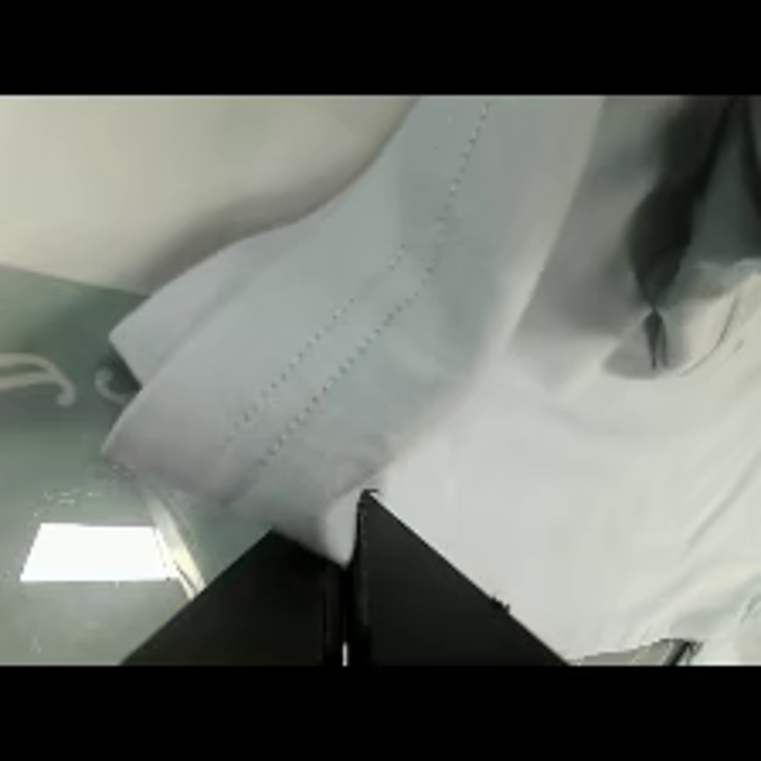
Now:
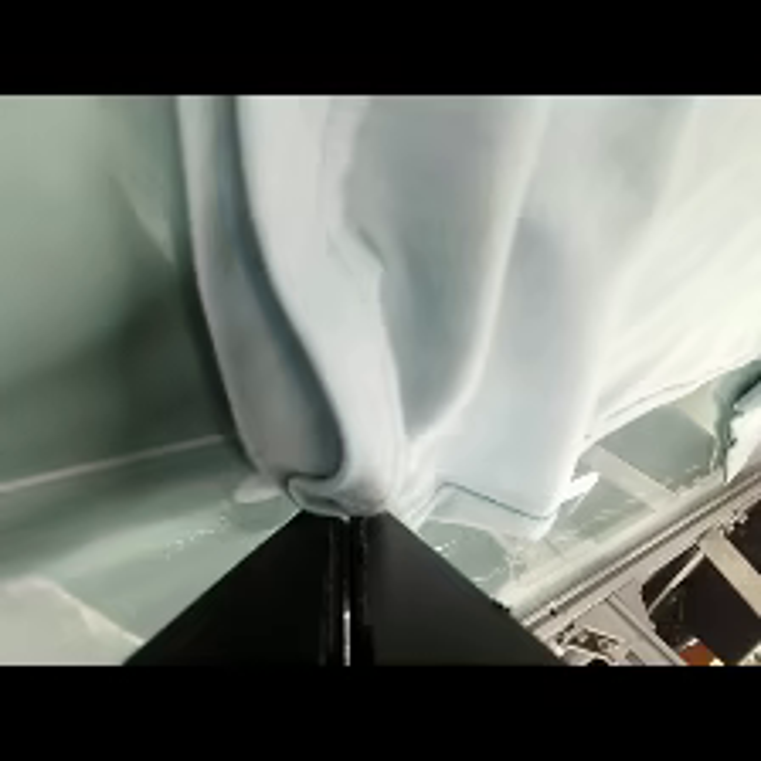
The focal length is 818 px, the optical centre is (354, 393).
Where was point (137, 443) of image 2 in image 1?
out of view
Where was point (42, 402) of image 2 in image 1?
out of view
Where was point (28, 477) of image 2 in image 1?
out of view
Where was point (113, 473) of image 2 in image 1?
out of view
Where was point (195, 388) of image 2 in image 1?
out of view
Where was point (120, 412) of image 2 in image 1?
out of view
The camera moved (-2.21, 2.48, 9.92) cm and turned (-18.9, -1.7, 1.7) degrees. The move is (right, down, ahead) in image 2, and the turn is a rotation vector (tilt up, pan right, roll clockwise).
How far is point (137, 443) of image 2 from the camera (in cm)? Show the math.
Same point in image 1: out of view, so can't triangulate
Depth ~ 12.8 cm
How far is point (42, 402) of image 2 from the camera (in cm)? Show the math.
Same point in image 1: out of view, so can't triangulate
Depth ~ 11.2 cm
